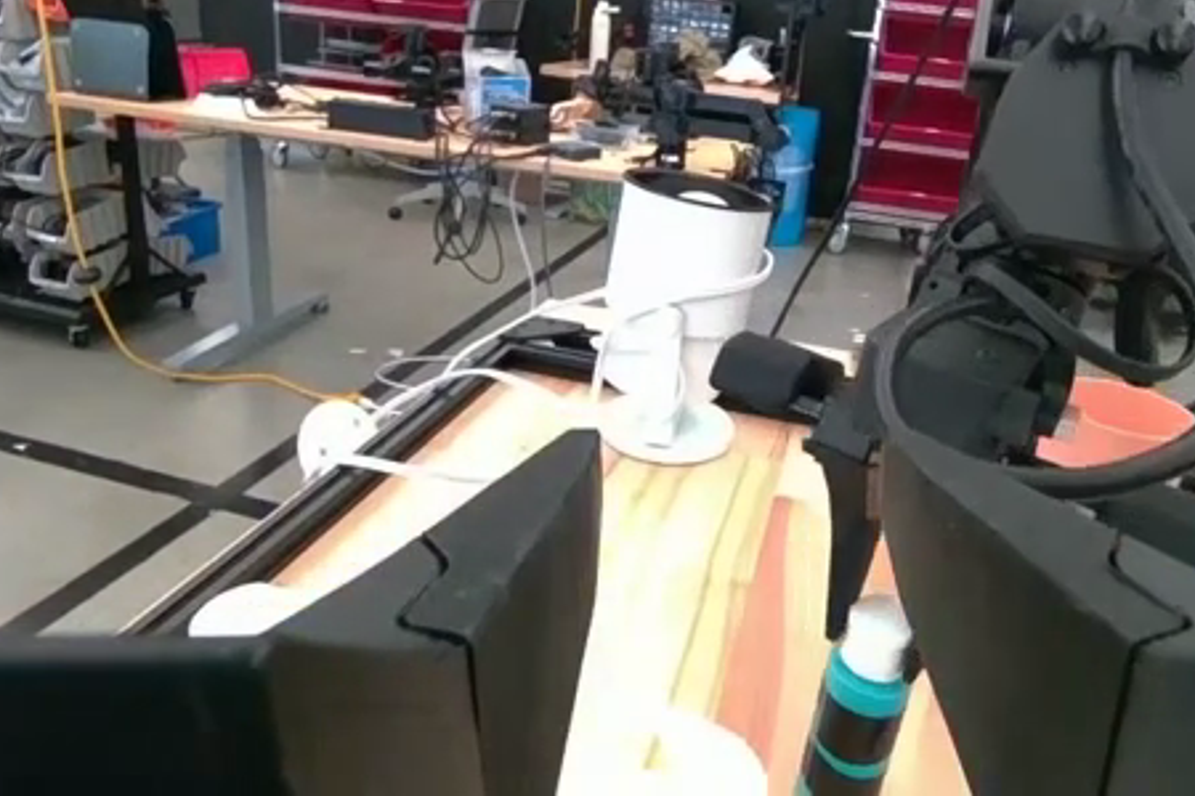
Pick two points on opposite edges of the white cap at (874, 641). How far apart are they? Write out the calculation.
Physical size: about 2.6 cm
Opposite edges: (866, 677), (887, 594)
Size in the image = sqrt((887 - 866)^2 + (677 - 594)^2) = 86 px
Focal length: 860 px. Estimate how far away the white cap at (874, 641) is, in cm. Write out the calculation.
Distance from the camera = focal length * physical size / size in the image = 860 * 2.6 / 86 = 26.0 cm
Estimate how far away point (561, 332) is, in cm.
76.7
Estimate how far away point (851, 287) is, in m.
3.816
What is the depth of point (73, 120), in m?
2.391
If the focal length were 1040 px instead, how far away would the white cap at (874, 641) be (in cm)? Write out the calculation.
Distance from the camera = focal length * physical size / size in the image = 1040 * 2.6 / 86 = 31.4 cm
